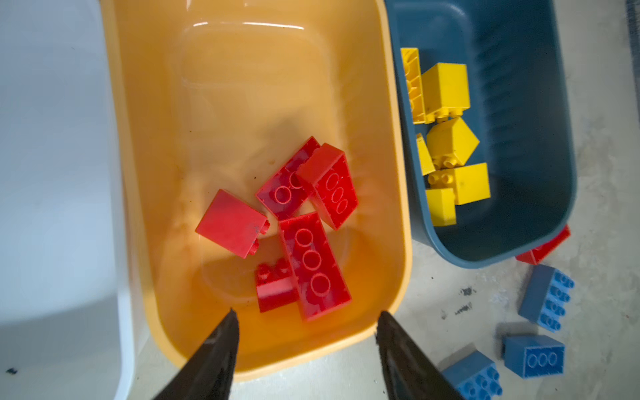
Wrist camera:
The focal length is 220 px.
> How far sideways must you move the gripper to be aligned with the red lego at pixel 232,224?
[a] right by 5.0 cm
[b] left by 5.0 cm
[b] left by 5.0 cm
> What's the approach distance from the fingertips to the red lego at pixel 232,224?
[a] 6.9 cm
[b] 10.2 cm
[a] 6.9 cm
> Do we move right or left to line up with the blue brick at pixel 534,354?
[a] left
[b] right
[b] right
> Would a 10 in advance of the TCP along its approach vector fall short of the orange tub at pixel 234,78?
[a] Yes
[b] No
[b] No
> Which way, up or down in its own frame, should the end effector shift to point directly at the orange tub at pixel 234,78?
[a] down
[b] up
[b] up
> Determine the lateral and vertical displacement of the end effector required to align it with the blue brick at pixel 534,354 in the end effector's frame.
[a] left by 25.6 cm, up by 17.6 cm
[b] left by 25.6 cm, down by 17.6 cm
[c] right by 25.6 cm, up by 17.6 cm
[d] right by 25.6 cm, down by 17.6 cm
[d] right by 25.6 cm, down by 17.6 cm
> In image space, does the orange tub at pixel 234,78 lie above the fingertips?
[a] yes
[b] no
[a] yes
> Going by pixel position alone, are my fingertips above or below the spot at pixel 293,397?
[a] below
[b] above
[b] above
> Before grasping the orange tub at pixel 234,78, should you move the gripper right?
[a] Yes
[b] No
[b] No
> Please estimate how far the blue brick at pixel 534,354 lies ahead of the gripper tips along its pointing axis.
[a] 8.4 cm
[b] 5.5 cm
[a] 8.4 cm
